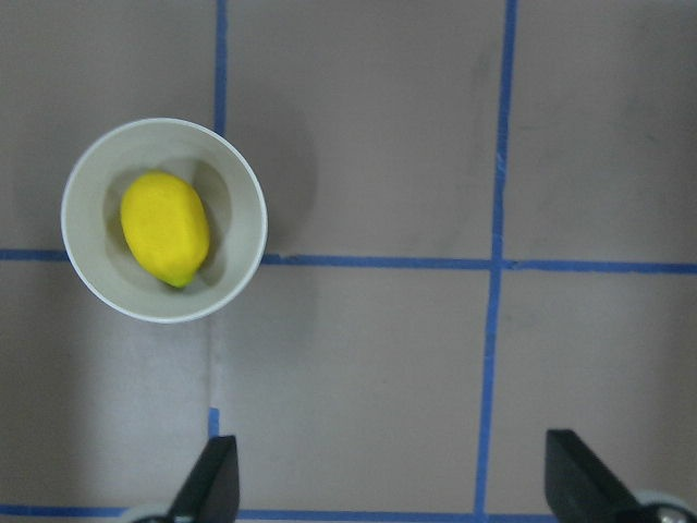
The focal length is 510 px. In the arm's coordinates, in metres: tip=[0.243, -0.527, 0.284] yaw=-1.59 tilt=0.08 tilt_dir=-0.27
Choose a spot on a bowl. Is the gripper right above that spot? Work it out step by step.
Bowl: pixel (180, 147)
Where the gripper would land: (361, 318)
Offset right in the picture ≈ -0.143 m
Offset up in the picture ≈ 0.147 m
Picture right, in the arm's axes = (cos(yaw), sin(yaw)) = (cos(-1.59), sin(-1.59)) = (-0.019, -1.000)
Picture up, in the arm's axes = (-sin(yaw), cos(yaw)) = (1.000, -0.019)
Move = offset right · picture right + offset up · picture up = -0.143 · (-0.019, -1.000) + 0.147 · (1.000, -0.019) = (0.150, 0.140) m
New position = tip + move = (0.243, -0.527) + (0.150, 0.140) = (0.393, -0.387) m
Length of the move = √(0.150² + 0.140²) = 0.205 m
Lined up (within 0.02 m)? 0.205 ≥ 0.02, so no
